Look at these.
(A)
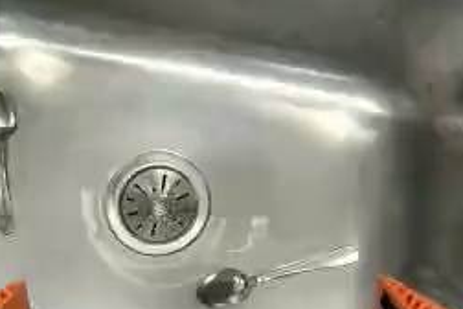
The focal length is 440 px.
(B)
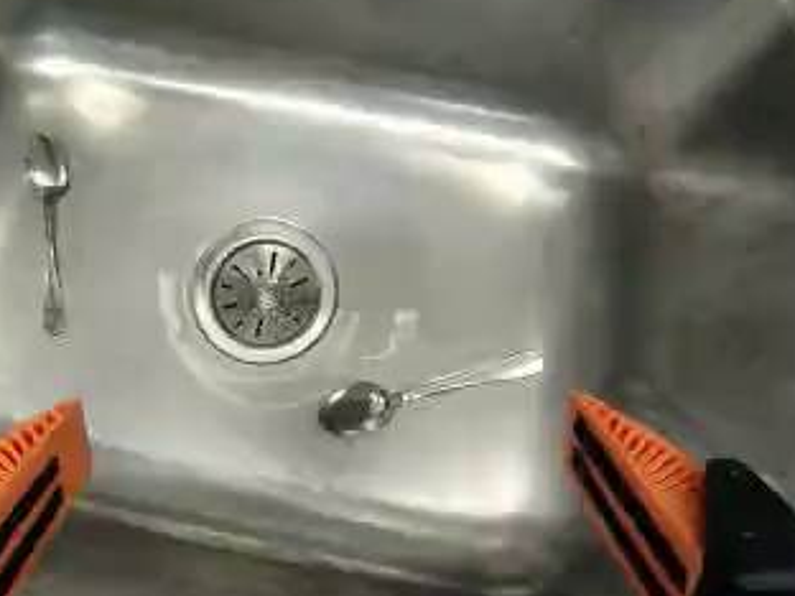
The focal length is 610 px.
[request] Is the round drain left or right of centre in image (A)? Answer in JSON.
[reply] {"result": "left"}
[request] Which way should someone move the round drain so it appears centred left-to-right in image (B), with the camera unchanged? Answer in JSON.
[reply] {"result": "right"}
